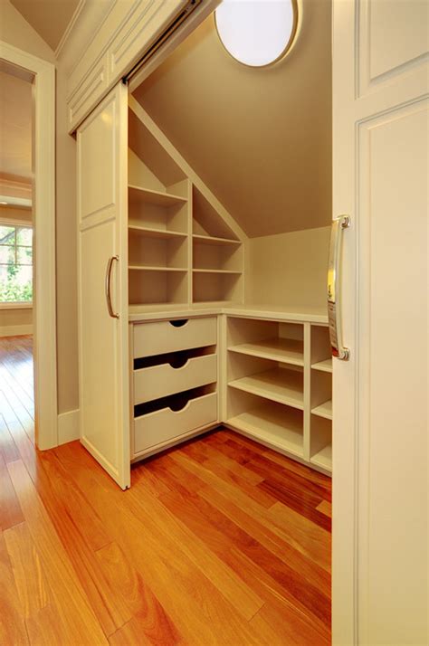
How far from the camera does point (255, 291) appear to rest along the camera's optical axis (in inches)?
97.2

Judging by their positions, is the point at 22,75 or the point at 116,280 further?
the point at 22,75

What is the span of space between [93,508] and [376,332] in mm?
1340

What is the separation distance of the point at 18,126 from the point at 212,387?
3503mm

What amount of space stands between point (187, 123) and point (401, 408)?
1.89m

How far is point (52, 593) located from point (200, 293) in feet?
6.37

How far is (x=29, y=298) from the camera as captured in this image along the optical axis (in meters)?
6.16

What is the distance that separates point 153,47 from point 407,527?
161 centimetres

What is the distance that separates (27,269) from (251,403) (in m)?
5.93

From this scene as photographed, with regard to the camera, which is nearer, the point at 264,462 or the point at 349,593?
the point at 349,593

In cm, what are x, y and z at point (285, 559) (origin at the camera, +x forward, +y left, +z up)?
(104, -25, -82)

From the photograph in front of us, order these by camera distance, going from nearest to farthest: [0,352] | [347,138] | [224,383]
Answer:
[347,138] < [224,383] < [0,352]

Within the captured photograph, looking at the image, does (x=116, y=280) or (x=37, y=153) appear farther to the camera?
(x=37, y=153)

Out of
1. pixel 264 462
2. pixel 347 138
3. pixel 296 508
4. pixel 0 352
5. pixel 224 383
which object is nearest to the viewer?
pixel 347 138

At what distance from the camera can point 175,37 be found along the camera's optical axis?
104 centimetres

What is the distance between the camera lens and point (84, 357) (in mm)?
1755

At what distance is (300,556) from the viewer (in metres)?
1.05

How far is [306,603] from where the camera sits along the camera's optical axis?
0.90 meters

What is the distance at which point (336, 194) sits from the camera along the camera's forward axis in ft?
2.03

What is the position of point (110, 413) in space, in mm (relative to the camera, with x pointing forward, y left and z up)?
(1490, 514, -451)

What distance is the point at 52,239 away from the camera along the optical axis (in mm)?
1732

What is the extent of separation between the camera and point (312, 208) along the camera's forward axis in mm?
1880

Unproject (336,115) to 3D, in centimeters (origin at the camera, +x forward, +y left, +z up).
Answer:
(62, -25, 43)
